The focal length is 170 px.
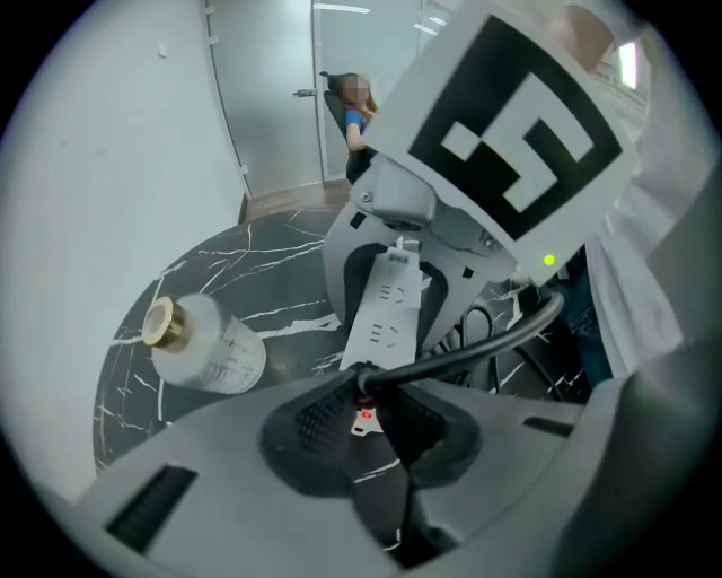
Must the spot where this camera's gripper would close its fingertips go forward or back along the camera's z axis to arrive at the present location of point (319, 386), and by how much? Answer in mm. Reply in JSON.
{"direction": "back", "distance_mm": 45}

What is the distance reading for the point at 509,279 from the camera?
0.713ft

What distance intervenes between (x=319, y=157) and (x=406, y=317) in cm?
207.0

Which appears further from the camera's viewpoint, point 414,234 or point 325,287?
point 325,287

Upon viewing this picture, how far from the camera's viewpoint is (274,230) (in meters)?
0.246

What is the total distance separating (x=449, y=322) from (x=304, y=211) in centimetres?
28.2

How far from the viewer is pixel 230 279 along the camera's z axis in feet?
0.625

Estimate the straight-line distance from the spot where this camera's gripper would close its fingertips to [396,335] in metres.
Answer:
0.048

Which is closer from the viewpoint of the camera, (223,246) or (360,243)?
(360,243)

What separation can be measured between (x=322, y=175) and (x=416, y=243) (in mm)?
2002

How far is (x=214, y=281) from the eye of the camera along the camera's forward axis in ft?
0.614

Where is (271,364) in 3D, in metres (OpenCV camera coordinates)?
(-0.083, 0.069, 0.141)

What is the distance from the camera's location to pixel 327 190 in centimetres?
168.1

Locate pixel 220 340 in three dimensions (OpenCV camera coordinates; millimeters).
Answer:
(-86, 31, 85)

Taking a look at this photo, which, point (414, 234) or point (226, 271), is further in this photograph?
point (226, 271)

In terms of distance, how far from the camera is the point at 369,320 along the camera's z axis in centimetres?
15.6

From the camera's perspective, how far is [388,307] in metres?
0.165

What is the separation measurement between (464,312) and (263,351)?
177mm

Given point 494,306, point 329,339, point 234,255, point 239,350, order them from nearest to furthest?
point 239,350 → point 329,339 → point 494,306 → point 234,255

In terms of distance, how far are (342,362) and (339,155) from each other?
215.8cm

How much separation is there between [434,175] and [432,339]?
12.2cm

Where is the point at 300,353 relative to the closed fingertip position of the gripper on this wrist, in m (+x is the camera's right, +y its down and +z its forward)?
(-0.064, 0.007, 0.039)

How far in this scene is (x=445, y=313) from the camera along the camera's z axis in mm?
124

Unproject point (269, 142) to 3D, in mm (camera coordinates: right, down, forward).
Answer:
(-873, -1407, 1206)

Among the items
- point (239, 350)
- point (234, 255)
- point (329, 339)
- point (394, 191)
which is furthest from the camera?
point (234, 255)

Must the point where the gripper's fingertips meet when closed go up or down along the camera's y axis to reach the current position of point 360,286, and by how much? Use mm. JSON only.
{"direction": "up", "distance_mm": 57}

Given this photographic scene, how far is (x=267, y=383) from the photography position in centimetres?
13.1
